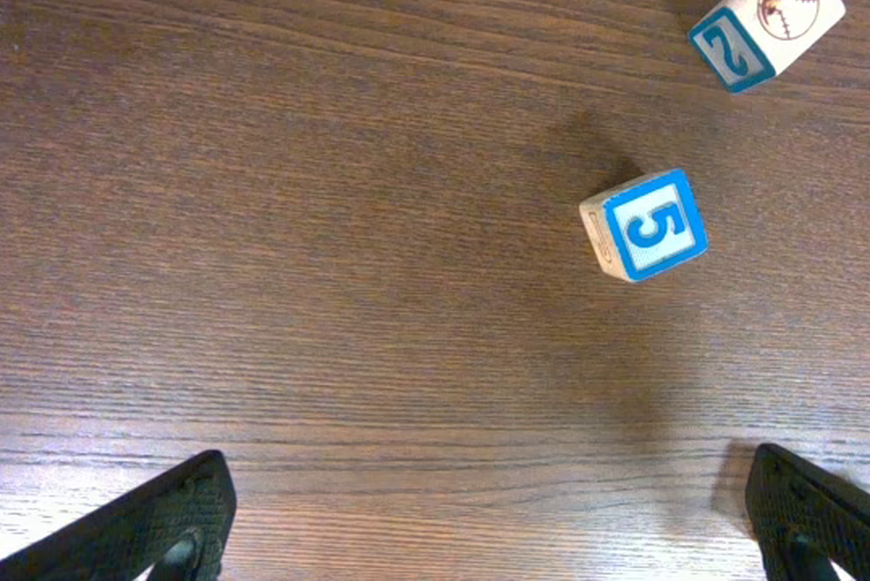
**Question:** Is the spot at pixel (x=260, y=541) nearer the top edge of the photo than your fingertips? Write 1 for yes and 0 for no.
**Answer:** 0.

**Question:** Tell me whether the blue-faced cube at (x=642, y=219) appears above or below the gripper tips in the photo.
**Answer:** The blue-faced cube at (x=642, y=219) appears above the gripper tips in the photo.

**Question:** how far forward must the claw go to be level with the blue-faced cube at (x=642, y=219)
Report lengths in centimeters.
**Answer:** Roughly 9.7 cm ahead of the tips.

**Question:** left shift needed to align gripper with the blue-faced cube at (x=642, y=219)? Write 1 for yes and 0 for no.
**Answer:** 0

